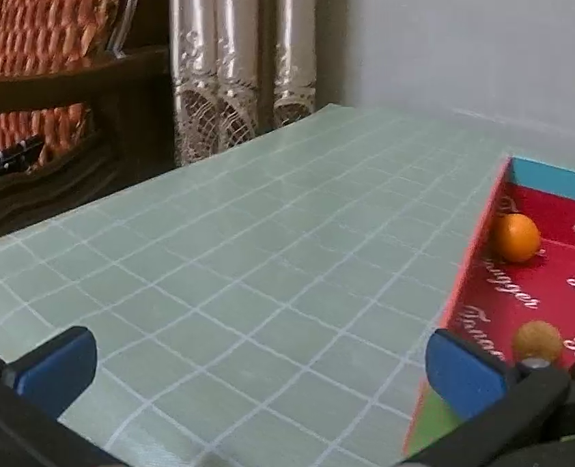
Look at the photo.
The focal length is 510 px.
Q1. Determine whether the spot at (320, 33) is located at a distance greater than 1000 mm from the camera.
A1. no

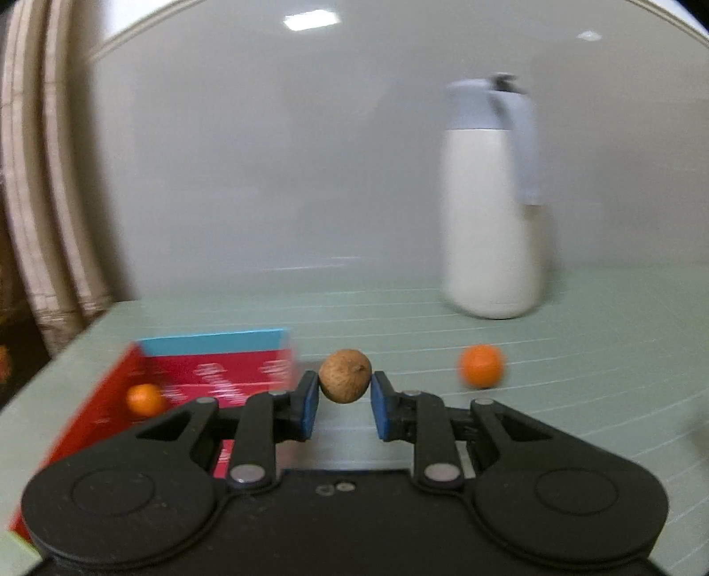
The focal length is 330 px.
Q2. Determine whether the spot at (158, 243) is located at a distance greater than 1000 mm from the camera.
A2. no

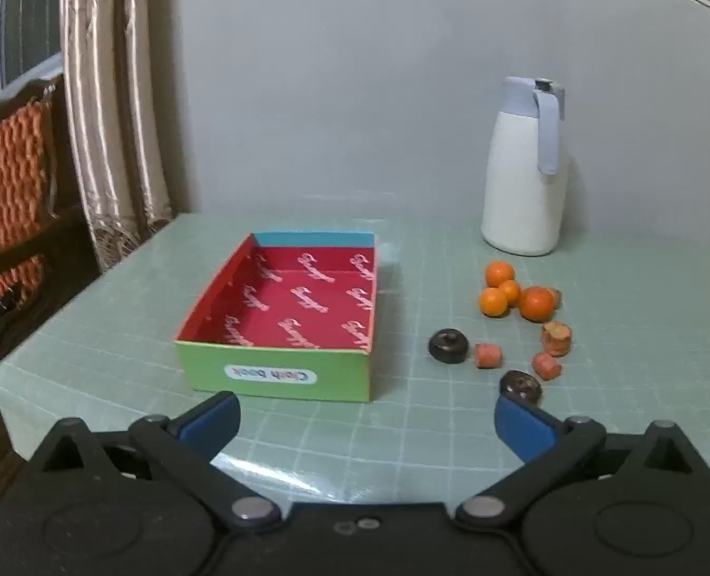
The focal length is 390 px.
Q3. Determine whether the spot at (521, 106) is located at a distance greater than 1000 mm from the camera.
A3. no

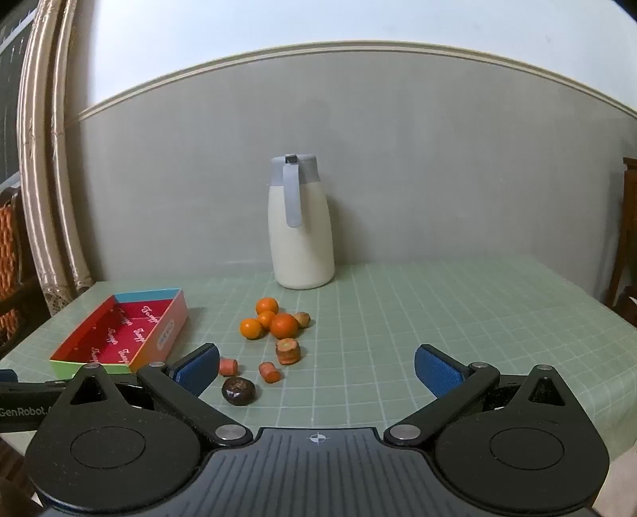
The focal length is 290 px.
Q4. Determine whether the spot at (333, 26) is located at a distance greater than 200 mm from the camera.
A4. yes

